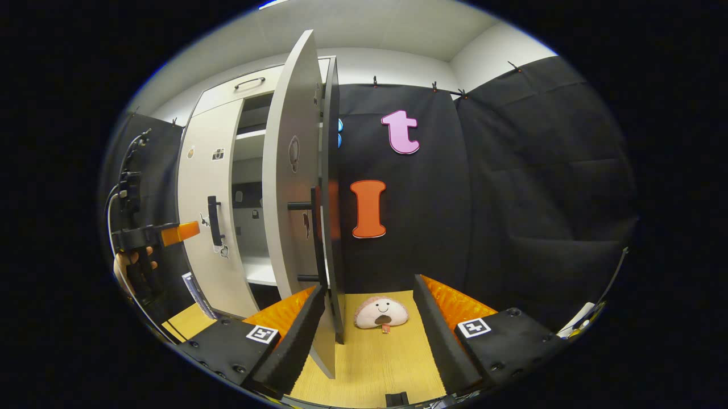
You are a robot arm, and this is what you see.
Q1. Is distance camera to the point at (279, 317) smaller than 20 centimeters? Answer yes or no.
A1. Yes.

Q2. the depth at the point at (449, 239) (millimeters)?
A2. About 921 millimeters.

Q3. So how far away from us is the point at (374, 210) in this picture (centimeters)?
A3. About 88.8 centimeters.

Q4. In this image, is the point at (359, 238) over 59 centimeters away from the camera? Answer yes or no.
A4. Yes.

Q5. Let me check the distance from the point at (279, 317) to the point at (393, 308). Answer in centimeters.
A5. About 67.3 centimeters.

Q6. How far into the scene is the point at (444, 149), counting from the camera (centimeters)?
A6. About 90.1 centimeters.

